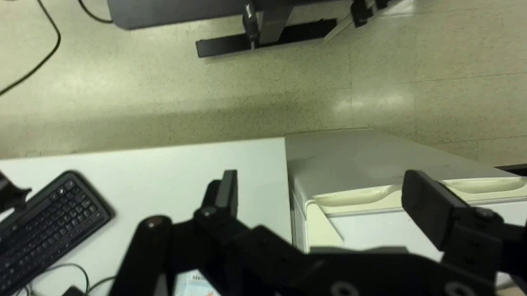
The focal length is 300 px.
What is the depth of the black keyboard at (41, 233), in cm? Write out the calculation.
Physical size ≈ 14.3 cm
Edge pixels: (23, 210), (61, 258)
Size in pixels = sqrt((61 - 23)^2 + (258 - 210)^2) = 61 px
Depth = focal length * physical size / size in pixels = 300 * 14.3 / 61 = 70.3 cm
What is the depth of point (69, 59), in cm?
137.5
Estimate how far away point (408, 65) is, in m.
1.37
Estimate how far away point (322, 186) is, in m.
0.65
